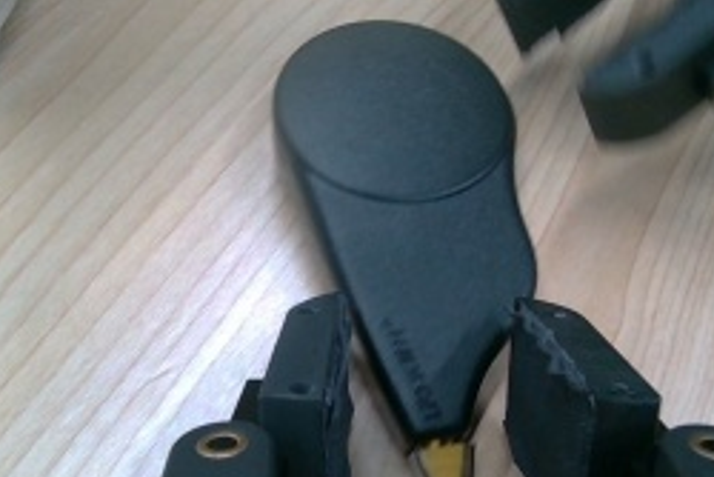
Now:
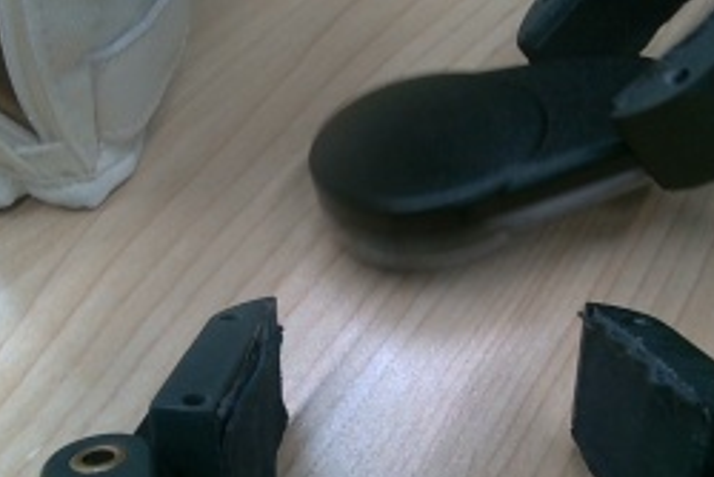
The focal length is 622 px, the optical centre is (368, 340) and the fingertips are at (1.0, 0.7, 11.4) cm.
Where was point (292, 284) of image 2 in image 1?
[169, 206]
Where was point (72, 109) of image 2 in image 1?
out of view
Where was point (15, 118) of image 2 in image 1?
out of view
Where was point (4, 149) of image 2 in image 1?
out of view
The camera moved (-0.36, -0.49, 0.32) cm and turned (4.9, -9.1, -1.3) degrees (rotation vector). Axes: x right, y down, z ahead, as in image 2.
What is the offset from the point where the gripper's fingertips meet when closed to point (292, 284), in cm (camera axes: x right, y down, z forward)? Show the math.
In image 1: (169, 206)
Lens distortion: small
With the camera's turn undone = (169, 206) rotated by (-4.9, 9.1, 1.3) degrees = (278, 262)
Shift in y = 262 − 284 = -22 px
Pixels from centre = 262 − 340 = -78 px
Depth = (focal length × move down − pixels from centre × move ahead) ÷ shift = (622 × (-0.49) − (-78) × 0.32) ÷ (-22) = (-304.78 − (-24.96)) ÷ (-22) = -279.82 ÷ (-22) = 12.7 cm
Right of the camera = (x − centre x) × depth ÷ focal length = (292 − 368) × 12.7 ÷ 622 = -1.6 cm
Down from the camera = (y − centre y) × depth ÷ focal length = (284 − 340) × 12.7 ÷ 622 = -1.1 cm
From the fingertips = (right, down, depth) − fingertips = (-1.6, -1.1, 12.7) − (1.0, 0.7, 11.4) = (-2.6, -1.8, 1.3) cm
Would closing now pinch that exact spot? no
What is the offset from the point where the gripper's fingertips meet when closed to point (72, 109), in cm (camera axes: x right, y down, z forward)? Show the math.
In image 1: out of view, so can't triangulate
Depth by eye ≈ 12.0 cm
Right of the camera = (x − centre x) × depth ÷ focal length = (72 − 368) × 12.0 ÷ 622 = -5.7 cm
Down from the camera = (y − centre y) × depth ÷ focal length = (109 − 340) × 12.0 ÷ 622 = -4.5 cm
From the fingertips = (right, down, depth) − fingertips = (-5.7, -4.5, 12.0) − (1.0, 0.7, 11.4) = (-6.7, -5.2, 0.6) cm
Would closing now pinch that exact spot? no
